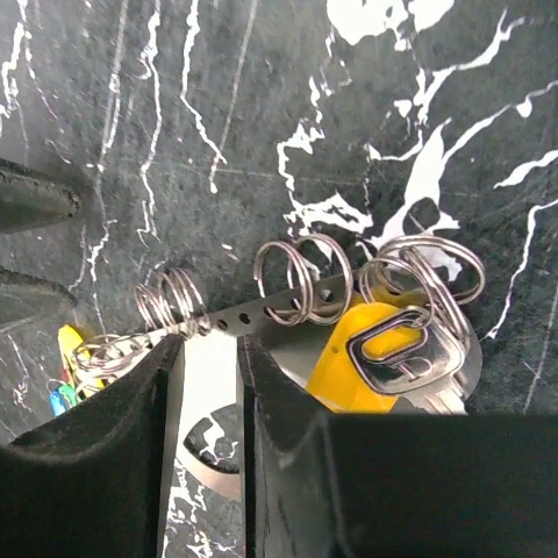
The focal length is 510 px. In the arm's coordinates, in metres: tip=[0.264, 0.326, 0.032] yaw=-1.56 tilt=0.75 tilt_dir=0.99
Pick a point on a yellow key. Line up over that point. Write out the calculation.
Yellow key: at (336, 386)
Where the gripper would land: (230, 326)
Error right in the picture ≈ 0.041 m
Error up in the picture ≈ 0.003 m
Picture right, in the arm's axes = (cos(yaw), sin(yaw)) = (cos(-1.56), sin(-1.56)) = (0.011, -1.000)
Picture up, in the arm's axes = (-sin(yaw), cos(yaw)) = (1.000, 0.011)
Move = error right · picture right + error up · picture up = 0.041 · (0.011, -1.000) + 0.003 · (1.000, 0.011) = (0.003, -0.041) m
Target = tip + move = (0.264, 0.326) + (0.003, -0.041) = (0.267, 0.285) m
Distance to move = √(0.003² + (-0.041)²) = 0.041 m
Lined up to begin with (within 0.02 m)? 0.041 ≥ 0.02, so no
